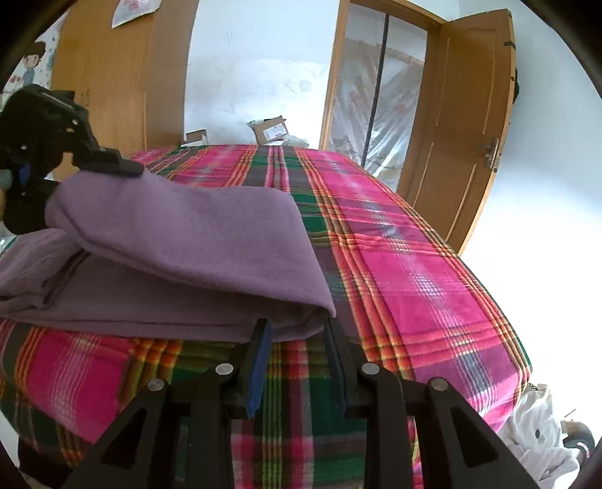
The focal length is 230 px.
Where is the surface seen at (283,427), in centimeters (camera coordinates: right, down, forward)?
(-0.8, 8.3, 9.6)

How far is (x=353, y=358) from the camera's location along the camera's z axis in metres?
0.082

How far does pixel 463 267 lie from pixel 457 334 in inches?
4.90

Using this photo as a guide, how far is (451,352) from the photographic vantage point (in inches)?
5.49

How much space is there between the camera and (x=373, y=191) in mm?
406

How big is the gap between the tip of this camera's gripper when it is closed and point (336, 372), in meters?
0.054

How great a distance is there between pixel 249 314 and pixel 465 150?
1531 millimetres

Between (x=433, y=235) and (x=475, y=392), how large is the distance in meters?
0.237

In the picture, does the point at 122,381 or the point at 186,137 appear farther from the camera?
the point at 186,137

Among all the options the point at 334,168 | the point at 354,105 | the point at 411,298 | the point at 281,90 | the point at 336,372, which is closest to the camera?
the point at 336,372

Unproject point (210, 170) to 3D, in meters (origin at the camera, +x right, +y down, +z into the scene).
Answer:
(-0.175, -0.185, 0.408)

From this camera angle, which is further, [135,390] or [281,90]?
[281,90]

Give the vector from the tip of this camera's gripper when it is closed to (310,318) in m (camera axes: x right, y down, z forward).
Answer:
(0.006, -0.004, 0.007)

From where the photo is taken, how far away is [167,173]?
38.3 cm

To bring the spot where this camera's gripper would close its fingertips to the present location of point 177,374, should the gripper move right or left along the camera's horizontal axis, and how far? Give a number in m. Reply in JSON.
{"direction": "left", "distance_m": 0.071}

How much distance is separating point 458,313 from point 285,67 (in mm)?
1628

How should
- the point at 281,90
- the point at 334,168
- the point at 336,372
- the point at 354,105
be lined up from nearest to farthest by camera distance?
the point at 336,372, the point at 334,168, the point at 281,90, the point at 354,105

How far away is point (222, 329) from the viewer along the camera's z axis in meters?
0.133

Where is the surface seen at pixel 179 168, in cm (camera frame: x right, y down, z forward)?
(-25.4, -20.3, 41.6)

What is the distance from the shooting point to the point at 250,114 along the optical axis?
4.237 feet

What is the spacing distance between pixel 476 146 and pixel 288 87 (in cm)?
122.0

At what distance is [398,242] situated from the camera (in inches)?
10.28

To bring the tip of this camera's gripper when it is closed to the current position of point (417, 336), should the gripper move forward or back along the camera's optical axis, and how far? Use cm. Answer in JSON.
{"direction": "forward", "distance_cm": 2.2}

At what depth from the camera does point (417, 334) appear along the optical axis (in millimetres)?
152

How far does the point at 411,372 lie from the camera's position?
12.7 cm
